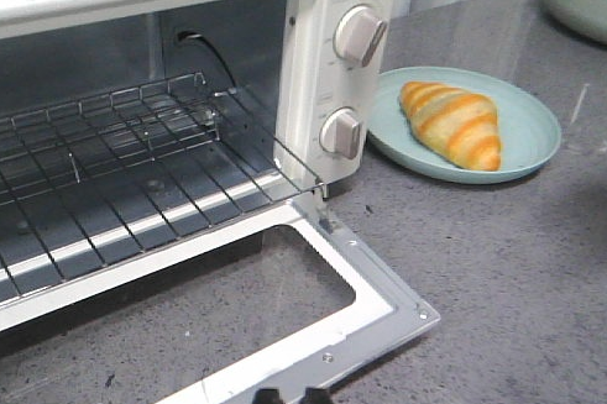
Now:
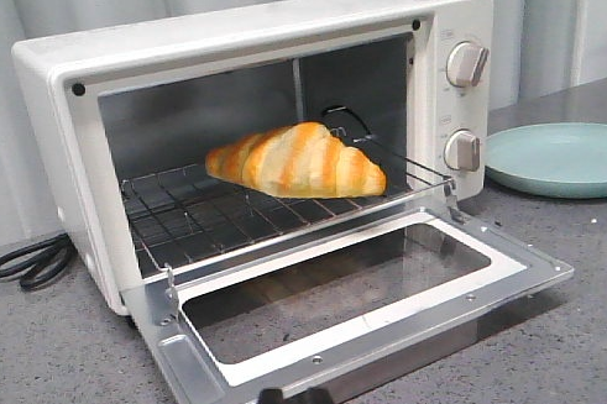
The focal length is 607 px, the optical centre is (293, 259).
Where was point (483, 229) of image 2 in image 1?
[352, 243]
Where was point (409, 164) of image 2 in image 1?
[278, 147]
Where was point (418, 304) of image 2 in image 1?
[269, 364]
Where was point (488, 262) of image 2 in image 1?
[352, 297]
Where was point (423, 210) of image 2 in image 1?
[289, 203]
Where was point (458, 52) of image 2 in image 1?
[350, 19]
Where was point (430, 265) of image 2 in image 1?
[290, 269]
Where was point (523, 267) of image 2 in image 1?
[389, 309]
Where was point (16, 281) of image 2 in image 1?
out of view
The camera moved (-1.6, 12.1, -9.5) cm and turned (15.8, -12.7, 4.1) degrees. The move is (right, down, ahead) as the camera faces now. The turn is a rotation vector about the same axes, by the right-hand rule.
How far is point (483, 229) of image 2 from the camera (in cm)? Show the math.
In image 1: (352, 243)
Lens distortion: small
Corrected for the turn = (352, 243) rotated by (-15.8, 12.7, -4.1) degrees = (503, 408)
Shift in y = 408 − 229 = 179 px
Pixels from centre = 408 − 259 = 149 px
Depth = (focal length × move down − pixels from centre × move ahead) / shift = (607 × 12.1 − 149 × (-9.5)) / 179 = (7344.7 − (-1415.5)) / 179 = 8760.2 / 179 = 48.9 cm
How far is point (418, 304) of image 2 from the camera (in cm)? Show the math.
In image 1: (269, 364)
Lens distortion: small
Corrected for the turn = (269, 364) rotated by (-15.8, 12.7, -4.1) degrees = (425, 551)
Shift in y = 551 − 304 = 247 px
Pixels from centre = 551 − 259 = 292 px
Depth = (focal length × move down − pixels from centre × move ahead) / shift = (607 × 12.1 − 292 × (-9.5)) / 247 = (7344.7 − (-2774)) / 247 = 10118.7 / 247 = 41.0 cm
